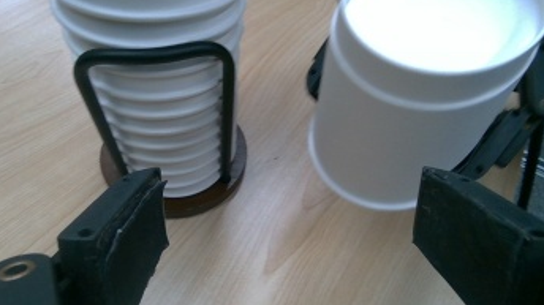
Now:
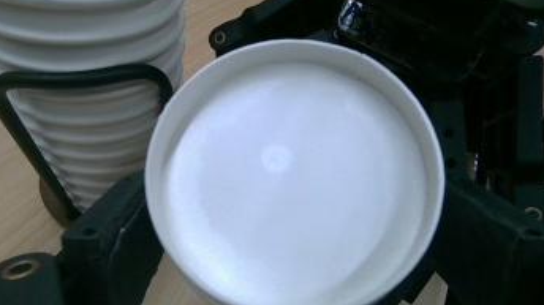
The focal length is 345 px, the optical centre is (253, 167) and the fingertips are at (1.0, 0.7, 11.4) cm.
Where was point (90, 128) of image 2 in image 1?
[157, 104]
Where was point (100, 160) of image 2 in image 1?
[162, 135]
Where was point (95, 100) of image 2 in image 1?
[165, 76]
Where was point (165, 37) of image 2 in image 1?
[229, 16]
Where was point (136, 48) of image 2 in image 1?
[205, 26]
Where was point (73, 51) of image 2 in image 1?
[151, 28]
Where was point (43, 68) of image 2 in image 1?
[124, 45]
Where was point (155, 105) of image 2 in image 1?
[216, 83]
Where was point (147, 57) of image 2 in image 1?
[214, 35]
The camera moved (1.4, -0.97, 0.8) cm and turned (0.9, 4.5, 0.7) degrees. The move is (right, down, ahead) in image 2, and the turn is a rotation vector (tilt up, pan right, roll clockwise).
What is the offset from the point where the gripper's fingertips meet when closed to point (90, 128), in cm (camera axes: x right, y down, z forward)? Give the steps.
In image 1: (157, 104)
Lens distortion: small
With the camera's turn undone = (157, 104) rotated by (-0.9, -4.5, -0.7) degrees = (127, 109)
Parallax in x = 127 − 90 = 37 px
Pixels from centre = 127 − 253 = -126 px
Depth = (focal length × move right − pixels from centre × move ahead) ÷ parallax = (345 × 1.4 − (-126) × 0.8) ÷ 37 = (483 − (-100.8)) ÷ 37 = 583.8 ÷ 37 = 15.8 cm
Right of the camera = (x − centre x) × depth ÷ focal length = (90 − 253) × 15.8 ÷ 345 = -7.5 cm
Down from the camera = (y − centre y) × depth ÷ focal length = (128 − 167) × 15.8 ÷ 345 = -1.8 cm
From the fingertips = (right, down, depth) − fingertips = (-7.5, -1.8, 15.8) − (1.0, 0.7, 11.4) = (-8.5, -2.5, 4.4) cm
If I closed now, would that point be between the fingertips? no
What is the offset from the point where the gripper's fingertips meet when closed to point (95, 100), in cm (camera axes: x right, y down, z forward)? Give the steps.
In image 1: (165, 76)
Lens distortion: small
With the camera's turn undone = (165, 76) rotated by (-0.9, -4.5, -0.7) degrees = (135, 81)
Parallax in x = 135 − 95 = 40 px
Pixels from centre = 135 − 253 = -118 px
Depth = (focal length × move right − pixels from centre × move ahead) ÷ parallax = (345 × 1.4 − (-118) × 0.8) ÷ 40 = (483 − (-94.4)) ÷ 40 = 577.4 ÷ 40 = 14.4 cm
Right of the camera = (x − centre x) × depth ÷ focal length = (95 − 253) × 14.4 ÷ 345 = -6.6 cm
Down from the camera = (y − centre y) × depth ÷ focal length = (100 − 167) × 14.4 ÷ 345 = -2.8 cm
From the fingertips = (right, down, depth) − fingertips = (-6.6, -2.8, 14.4) − (1.0, 0.7, 11.4) = (-7.6, -3.5, 3.0) cm
If I closed now, would that point be between the fingertips? no
